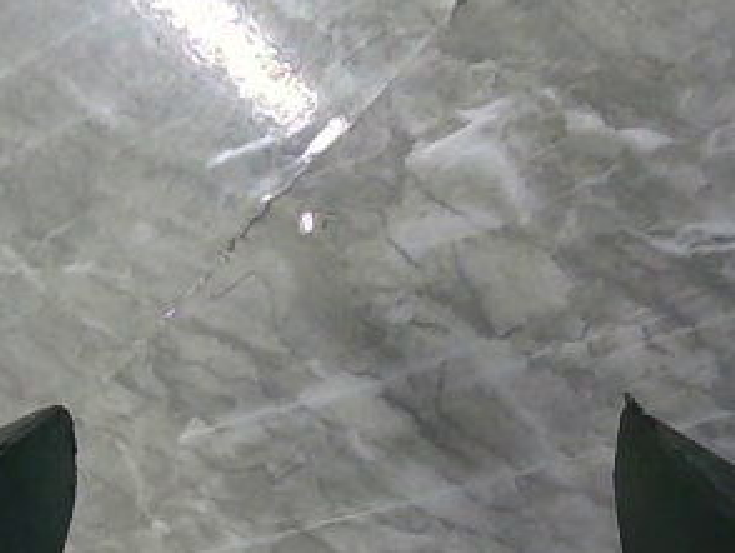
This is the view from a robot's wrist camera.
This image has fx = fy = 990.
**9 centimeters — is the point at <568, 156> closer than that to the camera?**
No.

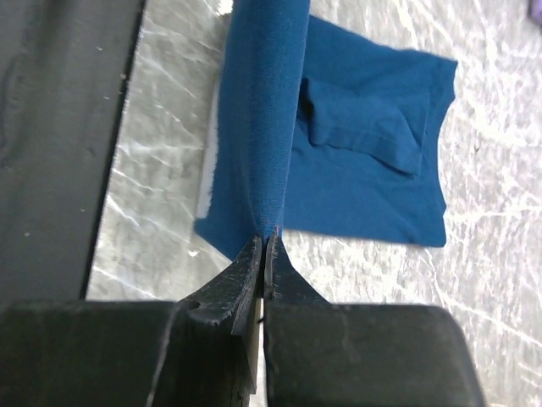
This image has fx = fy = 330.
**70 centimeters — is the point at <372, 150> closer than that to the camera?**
Yes.

